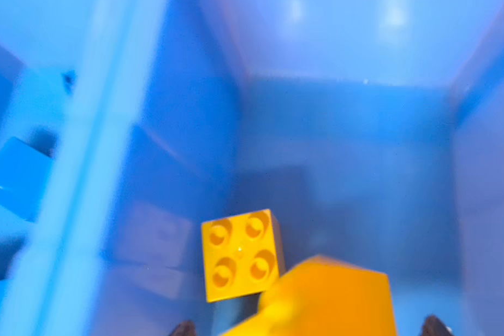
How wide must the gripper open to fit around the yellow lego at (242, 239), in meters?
0.034 m or so.

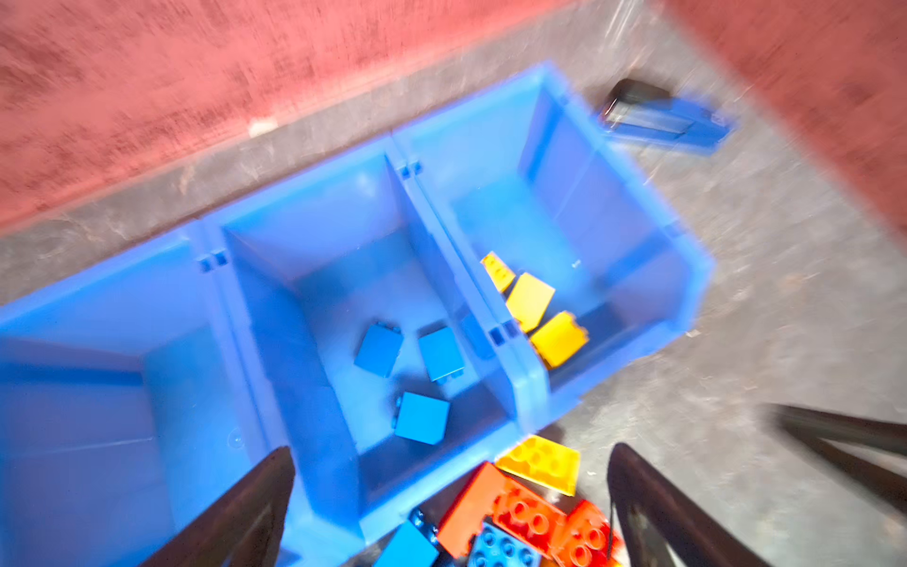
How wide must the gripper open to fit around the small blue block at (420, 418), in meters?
0.040 m or so.

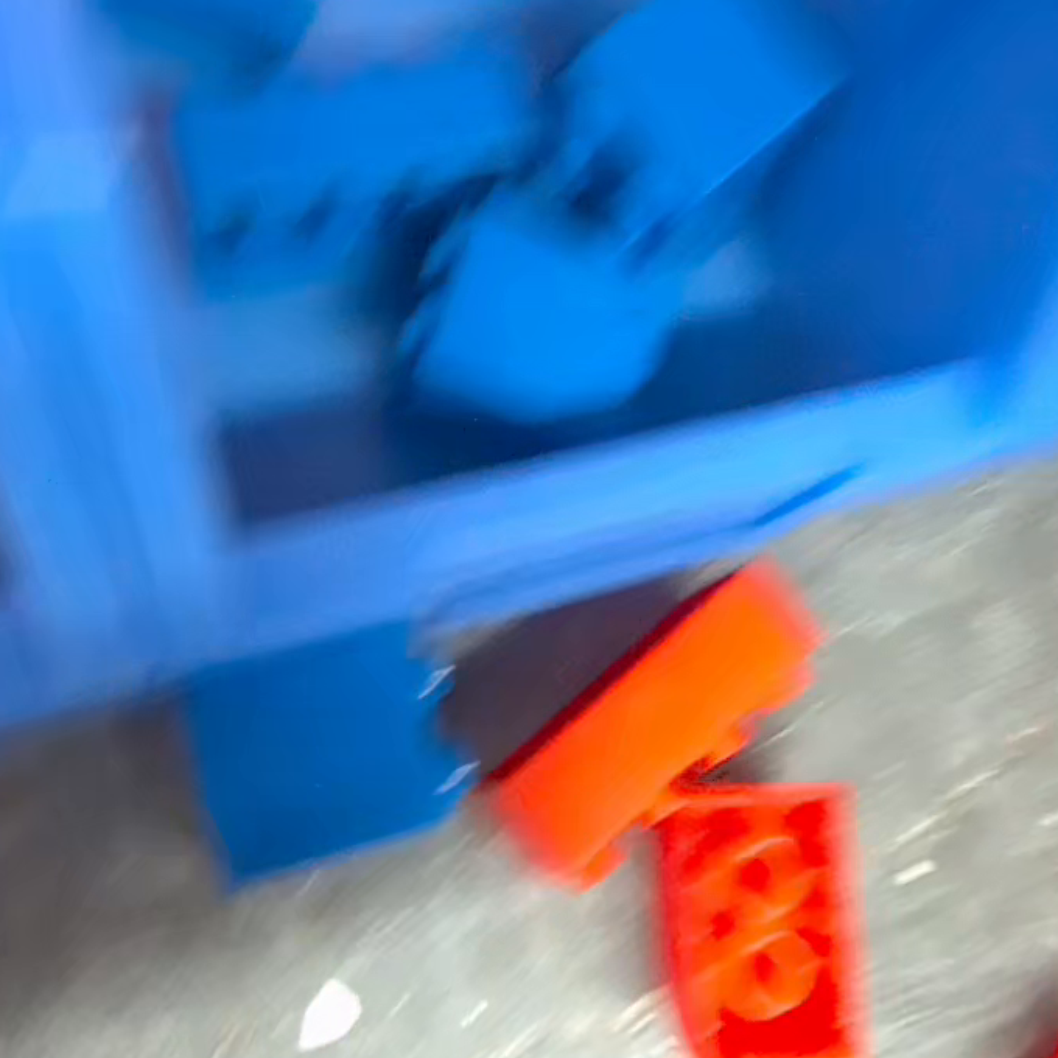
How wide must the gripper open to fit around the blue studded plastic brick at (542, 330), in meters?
0.044 m or so.

